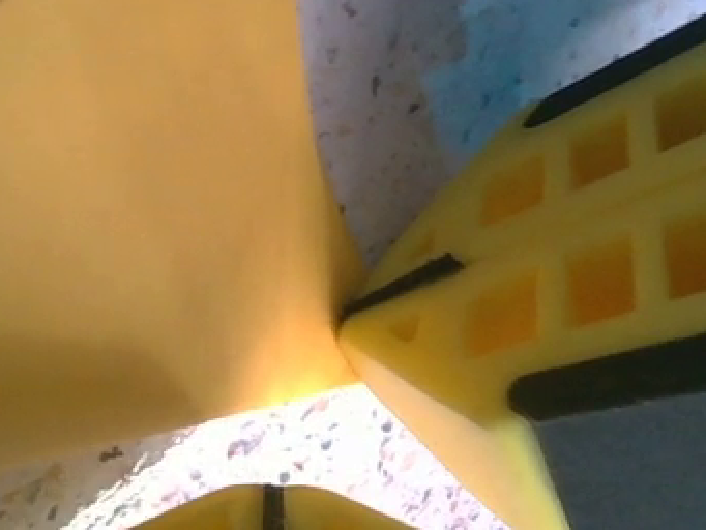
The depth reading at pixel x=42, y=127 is 61 mm.
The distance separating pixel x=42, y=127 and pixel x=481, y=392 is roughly 52 mm.
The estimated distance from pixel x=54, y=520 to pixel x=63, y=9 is 60 mm.
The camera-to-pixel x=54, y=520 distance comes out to 90 mm.
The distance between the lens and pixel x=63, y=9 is 58 mm.
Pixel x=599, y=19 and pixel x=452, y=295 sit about 66 mm from each other.
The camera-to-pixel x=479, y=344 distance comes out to 95 mm.
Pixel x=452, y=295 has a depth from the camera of 100 mm.
